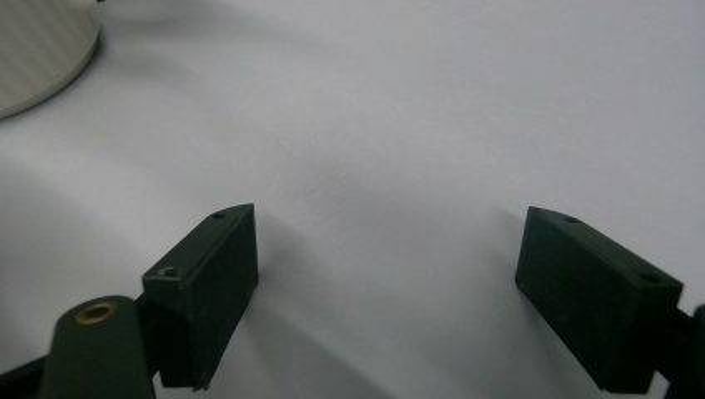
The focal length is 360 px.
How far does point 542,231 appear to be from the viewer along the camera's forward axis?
3.03 inches

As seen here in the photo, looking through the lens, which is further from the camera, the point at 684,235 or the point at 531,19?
the point at 531,19

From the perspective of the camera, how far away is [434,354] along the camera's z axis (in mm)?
92

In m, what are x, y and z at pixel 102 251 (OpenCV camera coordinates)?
(-0.074, 0.015, 0.106)

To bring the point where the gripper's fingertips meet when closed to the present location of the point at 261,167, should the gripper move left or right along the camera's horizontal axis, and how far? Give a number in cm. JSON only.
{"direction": "left", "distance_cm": 3.9}

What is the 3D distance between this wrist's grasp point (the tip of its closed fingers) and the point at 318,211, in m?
0.020

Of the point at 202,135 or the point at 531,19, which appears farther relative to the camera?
the point at 531,19

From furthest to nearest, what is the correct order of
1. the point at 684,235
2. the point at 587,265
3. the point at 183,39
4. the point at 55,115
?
the point at 183,39 > the point at 55,115 > the point at 684,235 > the point at 587,265

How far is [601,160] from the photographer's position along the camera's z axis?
0.123 m

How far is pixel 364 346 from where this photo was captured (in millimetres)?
93

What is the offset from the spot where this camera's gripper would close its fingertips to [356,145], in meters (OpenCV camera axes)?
(-0.007, -0.025, 0.013)

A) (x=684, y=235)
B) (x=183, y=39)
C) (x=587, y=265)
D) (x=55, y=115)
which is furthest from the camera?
(x=183, y=39)

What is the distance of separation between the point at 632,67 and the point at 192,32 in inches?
7.25

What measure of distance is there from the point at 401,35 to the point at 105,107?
4.74 inches

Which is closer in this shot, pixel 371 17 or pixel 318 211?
pixel 318 211

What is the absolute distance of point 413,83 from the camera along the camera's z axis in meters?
0.141

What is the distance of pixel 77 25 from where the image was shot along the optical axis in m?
0.130

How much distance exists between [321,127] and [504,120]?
2.62 inches

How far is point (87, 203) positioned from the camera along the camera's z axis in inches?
4.47

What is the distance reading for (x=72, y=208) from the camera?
113 mm

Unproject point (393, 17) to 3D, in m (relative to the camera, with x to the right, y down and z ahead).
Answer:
(0.018, -0.081, 0.161)

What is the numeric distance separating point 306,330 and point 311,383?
0.013 metres

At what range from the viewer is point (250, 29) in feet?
0.513

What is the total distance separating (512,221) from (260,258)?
0.253 feet

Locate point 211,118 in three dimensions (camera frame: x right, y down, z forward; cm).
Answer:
(-5.1, -2.9, 13.1)

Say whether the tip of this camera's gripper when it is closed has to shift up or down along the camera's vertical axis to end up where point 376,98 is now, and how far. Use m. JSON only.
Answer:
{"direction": "up", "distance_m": 0.044}
